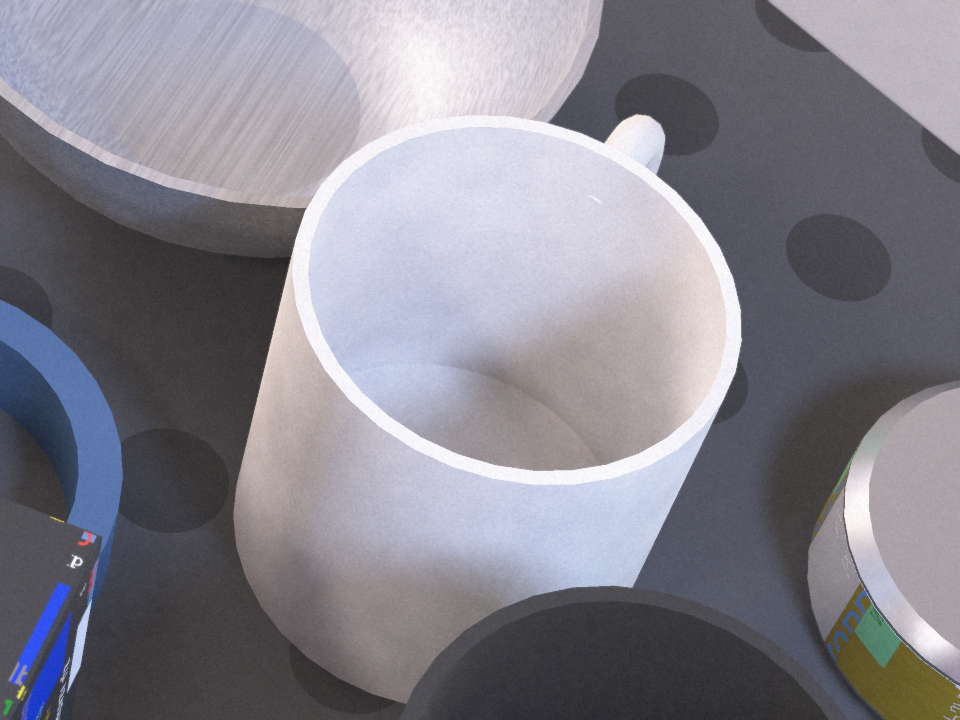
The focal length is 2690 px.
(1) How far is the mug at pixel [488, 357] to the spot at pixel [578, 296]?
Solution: Approx. 1.4 in.
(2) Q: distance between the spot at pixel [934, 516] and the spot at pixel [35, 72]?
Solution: Approx. 9.0 in.
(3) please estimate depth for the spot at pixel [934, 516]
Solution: Approx. 22.4 in.
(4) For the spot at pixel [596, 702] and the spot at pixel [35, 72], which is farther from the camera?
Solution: The spot at pixel [35, 72].
